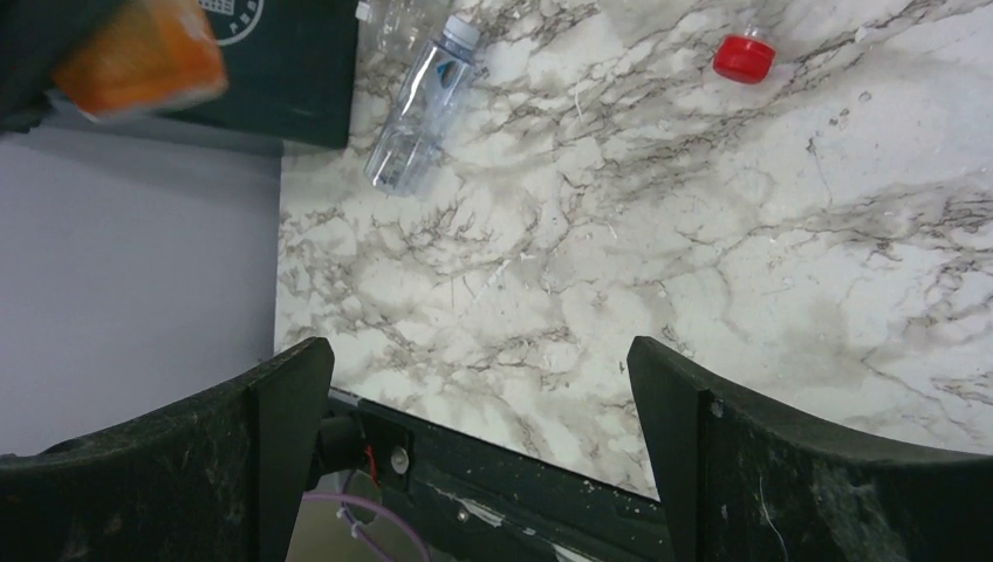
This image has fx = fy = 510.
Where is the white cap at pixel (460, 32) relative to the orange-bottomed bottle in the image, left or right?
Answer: Right.
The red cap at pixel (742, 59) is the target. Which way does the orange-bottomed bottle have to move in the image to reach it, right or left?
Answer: Right.
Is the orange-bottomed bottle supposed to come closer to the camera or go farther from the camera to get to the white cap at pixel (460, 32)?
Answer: Farther.
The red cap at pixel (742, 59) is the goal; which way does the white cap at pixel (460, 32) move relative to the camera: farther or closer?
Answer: Closer.
